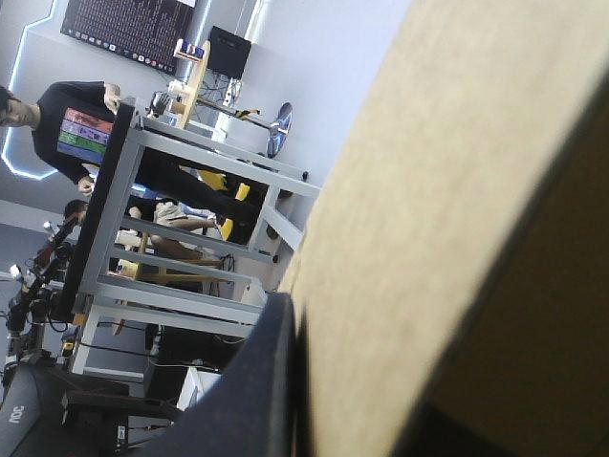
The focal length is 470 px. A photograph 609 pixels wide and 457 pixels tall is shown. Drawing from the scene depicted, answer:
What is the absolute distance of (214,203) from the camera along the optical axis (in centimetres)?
336.1

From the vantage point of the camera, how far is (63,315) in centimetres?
198.5

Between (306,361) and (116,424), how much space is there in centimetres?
171.2

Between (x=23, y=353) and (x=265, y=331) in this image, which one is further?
(x=23, y=353)

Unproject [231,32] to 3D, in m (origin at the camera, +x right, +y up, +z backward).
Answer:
(-0.846, 2.293, -5.422)

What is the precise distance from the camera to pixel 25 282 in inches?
84.67

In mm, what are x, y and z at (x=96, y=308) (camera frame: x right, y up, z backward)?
(-921, -352, -2118)

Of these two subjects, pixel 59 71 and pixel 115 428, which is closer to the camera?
pixel 115 428

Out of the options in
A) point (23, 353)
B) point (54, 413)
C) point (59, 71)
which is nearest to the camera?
point (54, 413)

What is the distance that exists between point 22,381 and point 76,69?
429.5 centimetres

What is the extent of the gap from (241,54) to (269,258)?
10.092 feet

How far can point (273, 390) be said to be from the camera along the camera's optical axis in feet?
0.250

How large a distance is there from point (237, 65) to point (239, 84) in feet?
0.700

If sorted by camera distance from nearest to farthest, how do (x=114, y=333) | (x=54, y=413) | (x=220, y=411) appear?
(x=220, y=411), (x=54, y=413), (x=114, y=333)

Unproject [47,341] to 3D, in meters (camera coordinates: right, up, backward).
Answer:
(-1.315, -0.578, -2.465)

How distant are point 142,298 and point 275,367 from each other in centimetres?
213.9

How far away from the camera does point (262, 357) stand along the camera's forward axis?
8.7 centimetres

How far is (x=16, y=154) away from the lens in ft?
16.386

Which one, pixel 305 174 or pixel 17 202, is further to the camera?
pixel 17 202

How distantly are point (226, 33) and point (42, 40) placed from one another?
189.3cm

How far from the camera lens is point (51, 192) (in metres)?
5.268

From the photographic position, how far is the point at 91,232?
6.298ft

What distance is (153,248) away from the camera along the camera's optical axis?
13.503 feet
